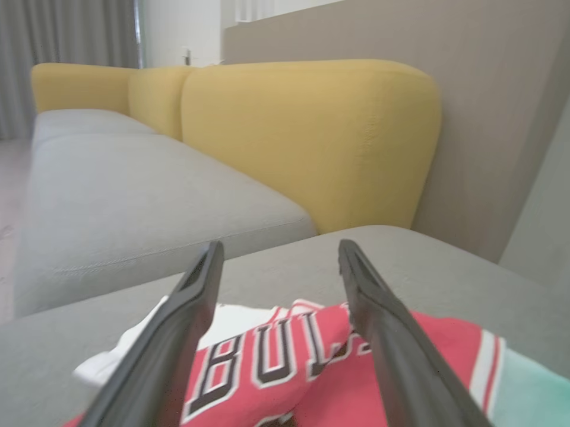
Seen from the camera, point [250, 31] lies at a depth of 1386 millimetres.
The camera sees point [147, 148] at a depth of 1032 millimetres.
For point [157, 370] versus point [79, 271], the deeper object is point [79, 271].
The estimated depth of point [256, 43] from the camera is 1362 millimetres.
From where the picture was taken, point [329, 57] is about 1029 millimetres away.
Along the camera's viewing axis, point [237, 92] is 980 millimetres out.
